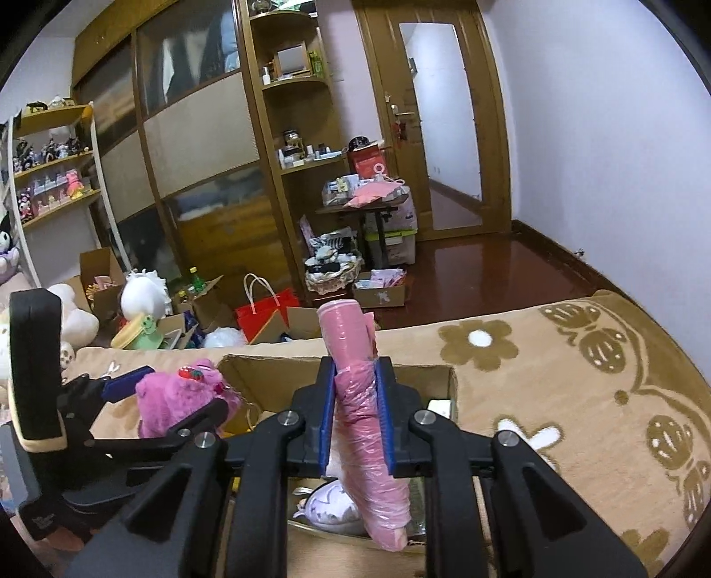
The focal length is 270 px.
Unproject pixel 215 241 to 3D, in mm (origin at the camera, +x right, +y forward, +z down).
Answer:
(-781, 1381, -301)

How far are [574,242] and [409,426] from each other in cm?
172.6

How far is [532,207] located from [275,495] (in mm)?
2092

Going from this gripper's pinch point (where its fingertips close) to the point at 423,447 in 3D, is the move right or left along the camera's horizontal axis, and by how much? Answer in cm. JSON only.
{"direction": "right", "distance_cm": 1.8}

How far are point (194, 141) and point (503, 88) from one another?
2006 mm

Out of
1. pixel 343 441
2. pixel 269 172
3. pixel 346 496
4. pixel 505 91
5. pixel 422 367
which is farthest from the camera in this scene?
pixel 505 91

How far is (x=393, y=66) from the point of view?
1321mm

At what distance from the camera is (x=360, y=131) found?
152.8 centimetres

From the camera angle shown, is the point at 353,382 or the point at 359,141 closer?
the point at 353,382

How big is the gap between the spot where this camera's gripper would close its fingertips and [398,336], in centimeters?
29.9

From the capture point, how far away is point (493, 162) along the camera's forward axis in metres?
1.619

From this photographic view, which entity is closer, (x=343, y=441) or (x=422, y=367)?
(x=343, y=441)

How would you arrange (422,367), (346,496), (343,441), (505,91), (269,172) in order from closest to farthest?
1. (343,441)
2. (346,496)
3. (422,367)
4. (269,172)
5. (505,91)

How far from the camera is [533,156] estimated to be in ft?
4.476

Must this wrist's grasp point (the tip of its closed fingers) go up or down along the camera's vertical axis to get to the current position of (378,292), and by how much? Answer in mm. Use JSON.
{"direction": "up", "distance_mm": 50}

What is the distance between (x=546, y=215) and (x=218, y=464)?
1.960 meters

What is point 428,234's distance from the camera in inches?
74.68

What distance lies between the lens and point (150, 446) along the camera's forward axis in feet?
0.312

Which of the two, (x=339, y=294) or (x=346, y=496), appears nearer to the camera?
(x=346, y=496)

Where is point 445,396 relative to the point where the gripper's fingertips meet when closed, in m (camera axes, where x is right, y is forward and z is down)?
(0.081, 0.098, 0.055)

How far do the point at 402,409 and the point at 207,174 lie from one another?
1.427 m

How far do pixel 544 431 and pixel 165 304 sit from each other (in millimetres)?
1231

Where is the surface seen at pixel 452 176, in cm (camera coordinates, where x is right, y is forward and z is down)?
(69.5, 174.0, -84.4)

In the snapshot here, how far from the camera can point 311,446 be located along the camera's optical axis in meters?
0.068

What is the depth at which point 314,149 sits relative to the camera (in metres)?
1.306

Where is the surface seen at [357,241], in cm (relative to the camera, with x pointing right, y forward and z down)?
(1.9, 154.4, -30.5)

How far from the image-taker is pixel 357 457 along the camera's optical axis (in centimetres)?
10.2
